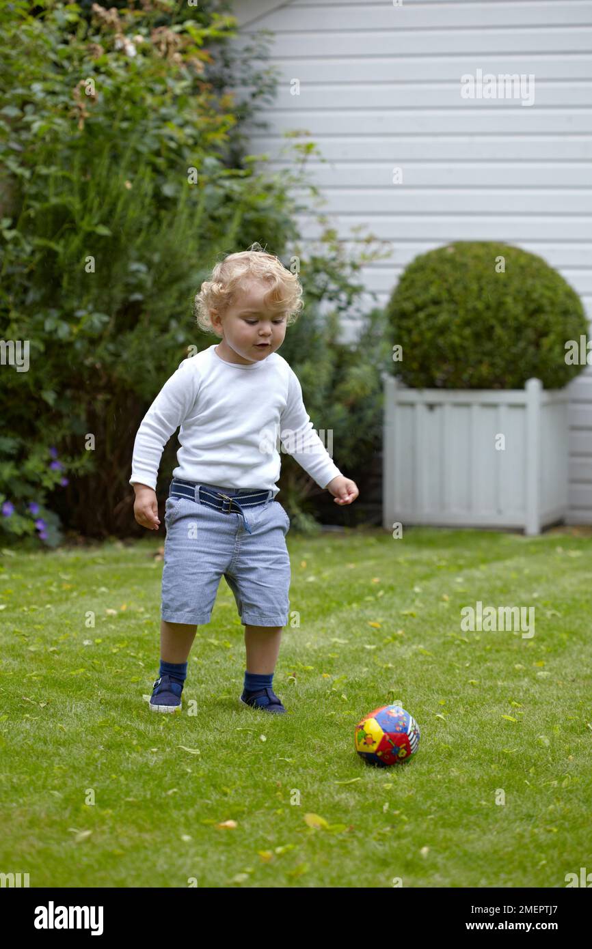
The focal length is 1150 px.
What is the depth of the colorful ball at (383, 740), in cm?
293.2
